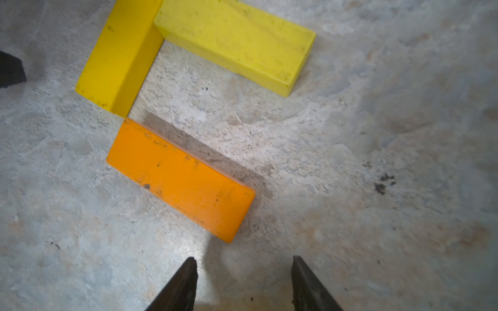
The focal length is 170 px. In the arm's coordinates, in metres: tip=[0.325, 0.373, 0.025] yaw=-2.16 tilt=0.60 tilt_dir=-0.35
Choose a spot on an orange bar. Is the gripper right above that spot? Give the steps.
Orange bar: pixel (180, 180)
Where the gripper would land: (244, 257)
Gap right in the image ≈ -0.034 m
Gap up in the image ≈ 0.042 m
Image right, in the arm's axes = (cos(yaw), sin(yaw)) = (cos(-2.16), sin(-2.16)) = (-0.556, -0.831)
Image up, in the arm's axes = (-sin(yaw), cos(yaw)) = (0.831, -0.556)
Move = gap right × image right + gap up × image up = -0.034 × (-0.556, -0.831) + 0.042 × (0.831, -0.556) = (0.054, 0.005) m
Goal = tip + move = (0.325, 0.373) + (0.054, 0.005) = (0.379, 0.378) m
Length of the move = √(0.054² + 0.005²) = 0.054 m
Lined up (within 0.02 m)? 0.054 ≥ 0.02, so no
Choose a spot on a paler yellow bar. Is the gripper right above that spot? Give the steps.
Paler yellow bar: pixel (234, 45)
Where the gripper would land: (244, 257)
Gap right in the image ≈ -0.003 m
Gap up in the image ≈ 0.111 m
Image right, in the arm's axes = (cos(yaw), sin(yaw)) = (cos(-2.16), sin(-2.16)) = (-0.556, -0.831)
Image up, in the arm's axes = (-sin(yaw), cos(yaw)) = (0.831, -0.556)
Move = gap right × image right + gap up × image up = -0.003 × (-0.556, -0.831) + 0.111 × (0.831, -0.556) = (0.094, -0.059) m
Goal = tip + move = (0.325, 0.373) + (0.094, -0.059) = (0.419, 0.314) m
Length of the move = √(0.094² + (-0.059)²) = 0.111 m
Lined up (within 0.02 m)? 0.111 ≥ 0.02, so no
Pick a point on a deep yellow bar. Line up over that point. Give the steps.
Deep yellow bar: pixel (118, 56)
Where the gripper would land: (244, 257)
Gap right in the image ≈ -0.076 m
Gap up in the image ≈ 0.113 m
Image right, in the arm's axes = (cos(yaw), sin(yaw)) = (cos(-2.16), sin(-2.16)) = (-0.556, -0.831)
Image up, in the arm's axes = (-sin(yaw), cos(yaw)) = (0.831, -0.556)
Move = gap right × image right + gap up × image up = -0.076 × (-0.556, -0.831) + 0.113 × (0.831, -0.556) = (0.136, 0.000) m
Goal = tip + move = (0.325, 0.373) + (0.136, 0.000) = (0.461, 0.373) m
Length of the move = √(0.136² + 0.000²) = 0.136 m
Lined up already (within 0.02 m)? 0.136 ≥ 0.02, so no
